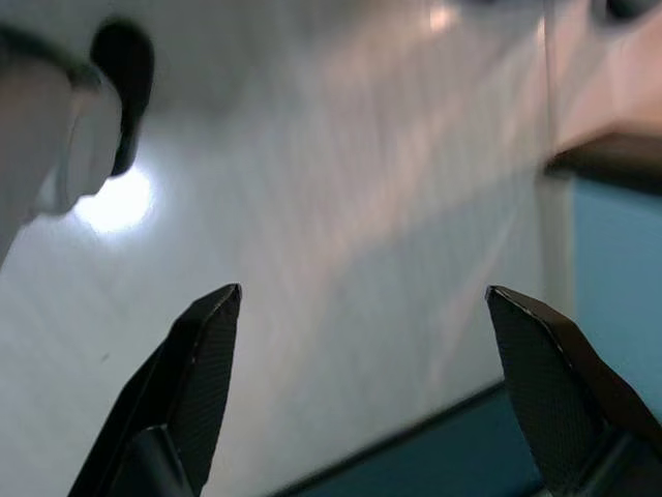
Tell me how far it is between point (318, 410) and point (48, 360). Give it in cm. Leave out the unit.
49
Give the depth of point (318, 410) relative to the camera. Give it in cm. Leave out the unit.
86
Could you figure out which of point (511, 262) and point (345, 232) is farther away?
point (511, 262)
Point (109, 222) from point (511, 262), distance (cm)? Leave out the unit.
77
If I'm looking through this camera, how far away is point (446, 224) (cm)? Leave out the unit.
82
